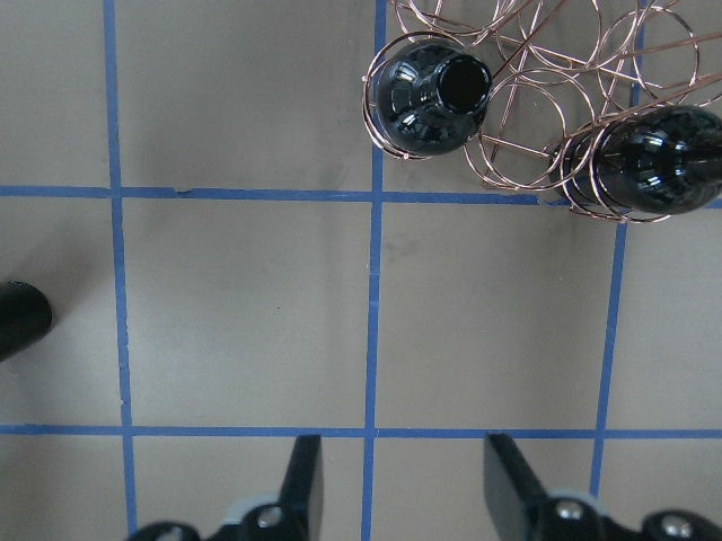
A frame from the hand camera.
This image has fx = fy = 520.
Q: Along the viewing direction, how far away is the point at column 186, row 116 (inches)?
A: About 19 in.
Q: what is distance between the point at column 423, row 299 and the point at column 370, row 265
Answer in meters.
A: About 0.06 m.
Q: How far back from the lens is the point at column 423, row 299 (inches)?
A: About 20 in.
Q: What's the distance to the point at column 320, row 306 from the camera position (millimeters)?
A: About 513 mm.
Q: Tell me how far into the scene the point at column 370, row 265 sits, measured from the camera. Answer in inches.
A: About 20 in.
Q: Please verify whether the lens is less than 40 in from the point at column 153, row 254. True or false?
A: True.
